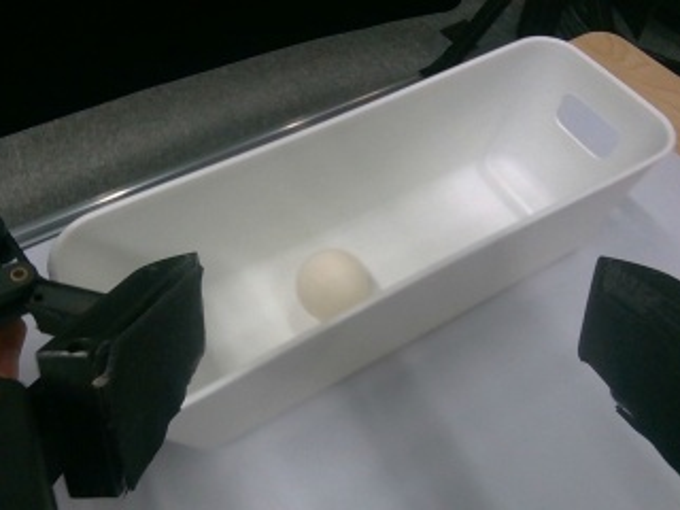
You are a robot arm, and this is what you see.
(1) Estimate the distance between the camera and the bin near (406, 309). Answer in a sentence.
Solution: In this image, the depth of the bin near (406, 309) is roughly 8.0 in.
(2) how far away is the cream egg-shaped ball near (334, 283) from pixel (423, 264)
Answer in a sentence.
Solution: The cream egg-shaped ball near (334, 283) lies at a distance from pixel (423, 264) of about 2.4 in.
(3) How far would I have to move to get from the bin near (406, 309) to pixel (98, 83) in a straight line? Answer in a sentence.
Solution: In the real scene, the bin near (406, 309) and pixel (98, 83) are separated by 45.5 in, point to point.
(4) The cream egg-shaped ball near (334, 283) closer than 7 in to the lens? (Y/N)
Solution: N
